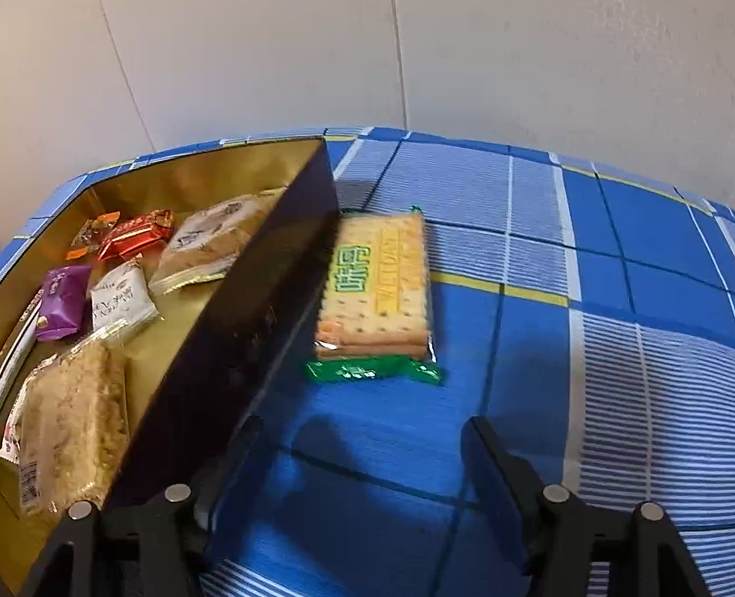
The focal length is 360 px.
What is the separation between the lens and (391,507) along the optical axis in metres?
0.112

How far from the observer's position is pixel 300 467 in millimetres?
126

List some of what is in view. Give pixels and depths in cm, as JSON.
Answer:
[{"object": "blue checked cloth", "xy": [634, 385], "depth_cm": 12.8}]

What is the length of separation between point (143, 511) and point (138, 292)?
165mm

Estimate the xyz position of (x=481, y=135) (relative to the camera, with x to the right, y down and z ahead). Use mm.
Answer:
(116, -168, 326)

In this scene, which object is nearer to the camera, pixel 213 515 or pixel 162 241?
pixel 213 515

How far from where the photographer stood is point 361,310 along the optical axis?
154 mm

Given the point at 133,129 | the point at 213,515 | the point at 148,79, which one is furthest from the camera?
the point at 133,129

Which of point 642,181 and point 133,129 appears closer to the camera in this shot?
point 642,181

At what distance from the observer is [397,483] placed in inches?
4.65

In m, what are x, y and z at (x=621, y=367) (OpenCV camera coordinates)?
(0.120, 0.030, 0.136)

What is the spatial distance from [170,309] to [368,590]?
0.185 m

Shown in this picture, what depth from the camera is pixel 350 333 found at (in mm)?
148

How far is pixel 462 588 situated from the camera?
0.088m

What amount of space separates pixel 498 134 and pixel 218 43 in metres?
0.328

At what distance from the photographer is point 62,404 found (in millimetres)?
123

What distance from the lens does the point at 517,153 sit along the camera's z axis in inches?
10.82

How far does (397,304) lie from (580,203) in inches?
6.86
